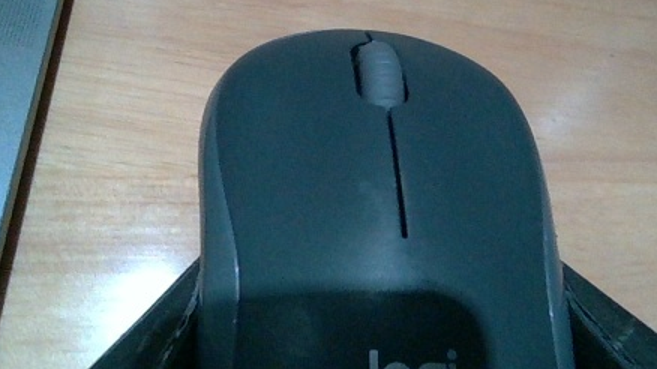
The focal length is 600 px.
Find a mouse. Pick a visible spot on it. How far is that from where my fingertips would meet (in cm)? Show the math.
Where the fingertips would meet: at (371, 276), depth ≈ 10.0 cm
Mouse: at (386, 333), depth ≈ 7.3 cm
Ahead = object depth - fingertip depth = 7.3 - 10.0 = -2.7 cm
Right of the fingertips ≈ 0.0 cm
Down from the fingertips ≈ 0.1 cm
Distance = √(ahead² + right² + down²) = √((-2.7)² + 0.0² + 0.1²) = 2.7 cm
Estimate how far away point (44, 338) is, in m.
0.099
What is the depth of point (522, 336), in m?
0.076
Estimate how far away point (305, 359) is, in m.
0.072
